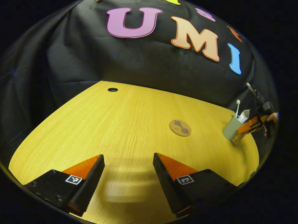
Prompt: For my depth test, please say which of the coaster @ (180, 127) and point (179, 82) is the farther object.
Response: Point (179, 82) is the farther one.

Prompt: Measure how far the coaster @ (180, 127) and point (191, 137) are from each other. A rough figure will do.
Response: Somewhere around 53 mm.

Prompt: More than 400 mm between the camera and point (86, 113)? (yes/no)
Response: No.

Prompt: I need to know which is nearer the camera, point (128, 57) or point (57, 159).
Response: I'd say point (57, 159).

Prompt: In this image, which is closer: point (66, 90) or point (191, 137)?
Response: Point (191, 137) is closer to the camera.

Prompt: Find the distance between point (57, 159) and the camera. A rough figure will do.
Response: I'd estimate 115 mm.

